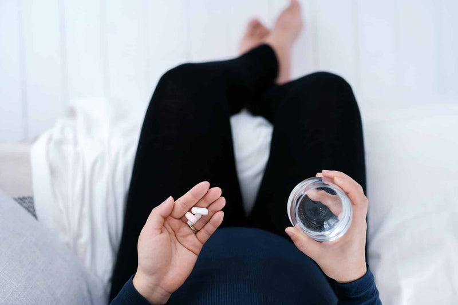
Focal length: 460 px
What's the front-to-back distance from the navy blue sweater @ 257,276 to the spot at 174,83, relative to the camera?
0.157 m.
Is the spot at 429,221 located more distant from the camera compared to the spot at 322,209?
Yes.
What distance separates the clear drinking glass @ 320,209 from the camera?
0.573 m.
What distance is the spot at 312,236 from the camera at?
0.564 m.
Measure the clear drinking glass @ 320,209 to the navy blue sweater @ 257,276, straight line.
0.132 m.
